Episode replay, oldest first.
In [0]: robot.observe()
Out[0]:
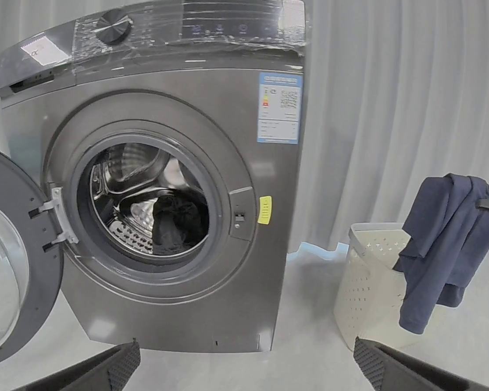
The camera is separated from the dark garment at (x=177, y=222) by 62.4 centimetres.
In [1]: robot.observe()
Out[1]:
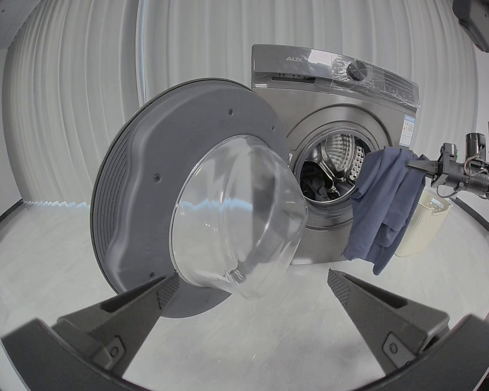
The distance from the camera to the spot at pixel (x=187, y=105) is 14.5 centimetres.
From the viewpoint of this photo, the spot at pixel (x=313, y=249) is 63.0 centimetres away.
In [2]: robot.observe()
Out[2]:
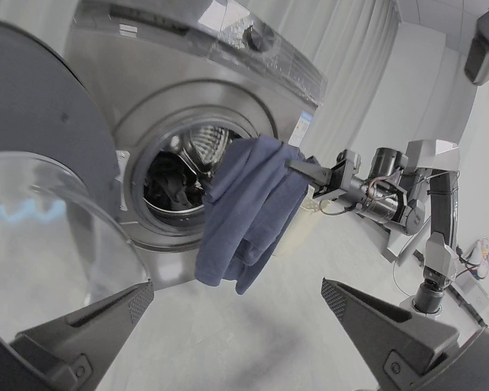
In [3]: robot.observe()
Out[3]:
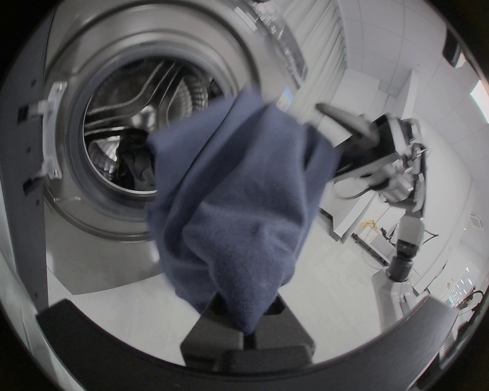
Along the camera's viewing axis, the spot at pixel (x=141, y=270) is 30.4 centimetres out.
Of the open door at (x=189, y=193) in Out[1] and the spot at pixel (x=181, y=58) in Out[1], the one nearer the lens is the open door at (x=189, y=193) in Out[1].
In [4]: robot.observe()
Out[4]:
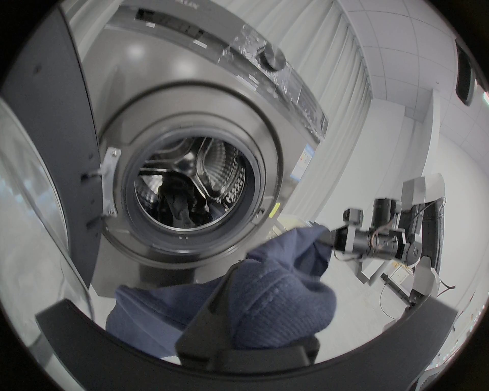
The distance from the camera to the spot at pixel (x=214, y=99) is 19.6 centimetres.
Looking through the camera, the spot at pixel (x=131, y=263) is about 24.8 centimetres away.
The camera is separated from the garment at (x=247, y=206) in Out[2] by 28.7 centimetres.
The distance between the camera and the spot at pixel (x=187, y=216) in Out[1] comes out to 18.2 centimetres.
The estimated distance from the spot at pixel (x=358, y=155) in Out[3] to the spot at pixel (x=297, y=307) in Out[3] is 72.9 centimetres.
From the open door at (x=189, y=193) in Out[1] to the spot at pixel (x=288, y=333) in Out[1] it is 59.6 centimetres.
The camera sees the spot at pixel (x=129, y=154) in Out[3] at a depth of 30.0 centimetres.
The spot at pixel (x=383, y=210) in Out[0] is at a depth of 103.9 centimetres.
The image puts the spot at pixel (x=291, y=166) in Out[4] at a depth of 36.7 centimetres.
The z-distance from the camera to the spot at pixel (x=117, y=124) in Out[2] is 23.0 centimetres.
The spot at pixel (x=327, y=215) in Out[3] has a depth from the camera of 223.7 centimetres.
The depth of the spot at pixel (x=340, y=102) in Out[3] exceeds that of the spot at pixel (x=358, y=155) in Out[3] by 152.6 centimetres.
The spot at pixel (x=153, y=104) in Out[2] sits 25.1 centimetres from the camera.
